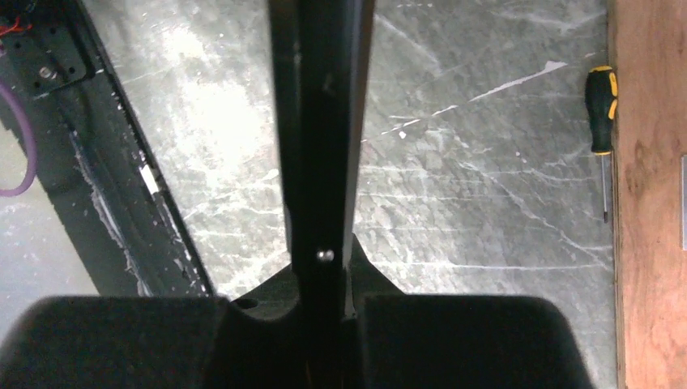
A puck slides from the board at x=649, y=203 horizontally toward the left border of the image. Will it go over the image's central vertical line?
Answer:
yes
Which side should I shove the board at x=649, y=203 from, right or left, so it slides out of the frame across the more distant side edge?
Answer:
right
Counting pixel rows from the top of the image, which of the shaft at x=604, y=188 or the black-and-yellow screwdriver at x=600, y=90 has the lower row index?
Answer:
the black-and-yellow screwdriver
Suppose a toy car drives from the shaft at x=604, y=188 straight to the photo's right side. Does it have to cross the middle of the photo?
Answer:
no
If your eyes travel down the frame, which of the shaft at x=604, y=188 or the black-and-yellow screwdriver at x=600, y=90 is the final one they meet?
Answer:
the shaft
